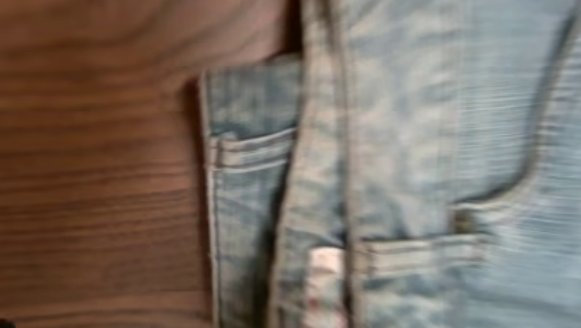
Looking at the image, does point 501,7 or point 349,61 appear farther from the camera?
point 501,7

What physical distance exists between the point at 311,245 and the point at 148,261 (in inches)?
2.54

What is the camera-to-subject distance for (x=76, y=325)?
0.558ft

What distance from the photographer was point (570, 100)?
19.7 cm

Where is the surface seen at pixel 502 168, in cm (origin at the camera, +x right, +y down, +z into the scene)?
(8.3, 0.2, 18.8)

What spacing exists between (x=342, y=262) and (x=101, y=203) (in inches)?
3.59

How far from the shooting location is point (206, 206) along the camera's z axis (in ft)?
0.571

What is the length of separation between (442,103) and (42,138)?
146 millimetres

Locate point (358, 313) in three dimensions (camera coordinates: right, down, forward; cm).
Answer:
(2.3, 5.2, 16.0)

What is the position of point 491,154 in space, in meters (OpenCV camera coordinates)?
(0.077, -0.004, 0.186)

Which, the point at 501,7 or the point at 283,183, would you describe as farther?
the point at 501,7

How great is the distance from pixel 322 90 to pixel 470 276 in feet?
0.319

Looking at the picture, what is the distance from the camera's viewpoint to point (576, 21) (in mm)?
193

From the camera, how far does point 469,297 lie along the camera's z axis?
0.626ft

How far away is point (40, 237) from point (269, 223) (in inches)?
3.43

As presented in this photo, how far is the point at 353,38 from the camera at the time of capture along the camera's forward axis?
0.522 ft

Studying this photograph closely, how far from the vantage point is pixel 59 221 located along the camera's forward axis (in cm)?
16.3

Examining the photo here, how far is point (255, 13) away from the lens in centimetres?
16.8

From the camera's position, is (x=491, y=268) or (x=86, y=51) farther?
(x=491, y=268)

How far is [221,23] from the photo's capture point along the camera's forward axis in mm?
166

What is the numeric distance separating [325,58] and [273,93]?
0.069ft
